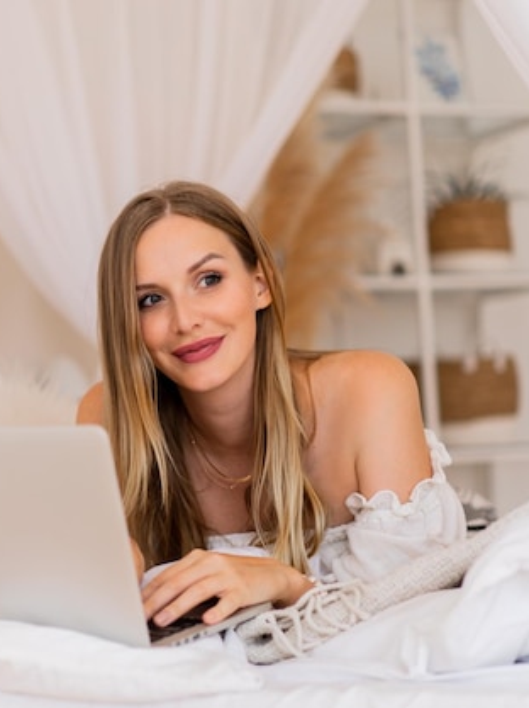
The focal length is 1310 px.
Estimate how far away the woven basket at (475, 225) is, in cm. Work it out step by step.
Edges: (428, 227), (509, 224)
Actual span ~ 27.0 cm
Span in pixels = sqrt((509 - 428)**2 + (227 - 224)**2) = 81 px
Distance from the camera = focal length * actual span / span in pixels = 1310 * 27.0 / 81 = 436.7 cm
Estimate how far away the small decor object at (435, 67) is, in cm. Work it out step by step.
Edges: (432, 34), (445, 101)
Actual span ~ 23.4 cm
Span in pixels = sqrt((445 - 432)**2 + (101 - 34)**2) = 68 px
Distance from the camera = focal length * actual span / span in pixels = 1310 * 23.4 / 68 = 450.8 cm
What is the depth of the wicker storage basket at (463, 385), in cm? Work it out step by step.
Edges: (420, 392), (519, 384)
Actual span ~ 32.5 cm
Span in pixels = sqrt((519 - 420)**2 + (392 - 384)**2) = 99 px
Distance from the camera = focal length * actual span / span in pixels = 1310 * 32.5 / 99 = 430.1 cm
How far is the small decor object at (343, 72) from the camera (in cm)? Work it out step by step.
Edges: (347, 44), (347, 92)
Actual span ~ 15.8 cm
Span in pixels = 92 - 44 = 48 px
Distance from the camera = focal length * actual span / span in pixels = 1310 * 15.8 / 48 = 431.2 cm
